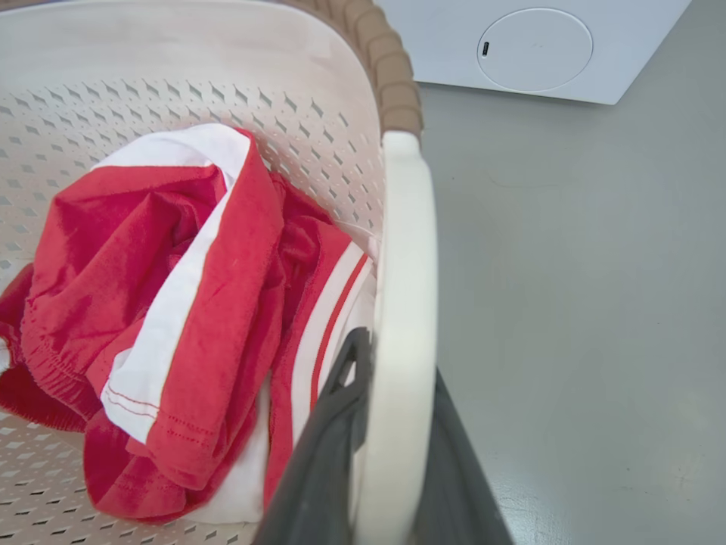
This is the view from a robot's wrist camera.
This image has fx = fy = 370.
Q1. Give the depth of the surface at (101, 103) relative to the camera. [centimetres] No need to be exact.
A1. 18 cm or so.

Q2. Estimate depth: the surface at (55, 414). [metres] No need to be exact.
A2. Roughly 0.20 m.

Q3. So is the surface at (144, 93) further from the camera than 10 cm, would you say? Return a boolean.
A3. True

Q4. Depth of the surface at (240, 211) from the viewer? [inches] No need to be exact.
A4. About 6 in.

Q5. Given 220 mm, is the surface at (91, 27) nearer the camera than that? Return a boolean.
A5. True

